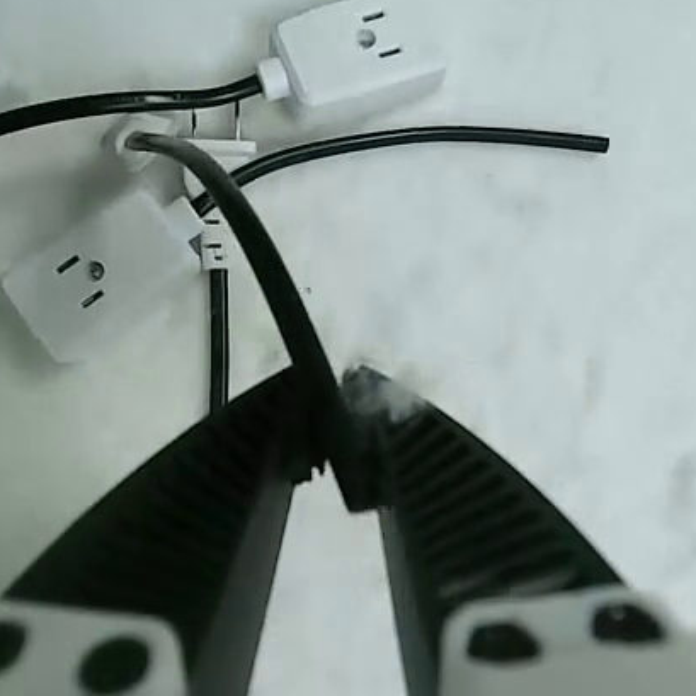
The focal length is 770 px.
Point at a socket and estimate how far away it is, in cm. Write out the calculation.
Position in the image: (101, 278)
Endpoints: (29, 328), (192, 212)
Size in pixels = sqrt((192 - 29)^2 + (328 - 212)^2) = 200 px
True size: about 5.4 cm
Depth = focal length * true size / size in pixels = 770 * 5.4 / 200 = 20.8 cm
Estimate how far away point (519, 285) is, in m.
0.232
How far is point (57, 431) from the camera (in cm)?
22.5
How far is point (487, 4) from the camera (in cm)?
24.8
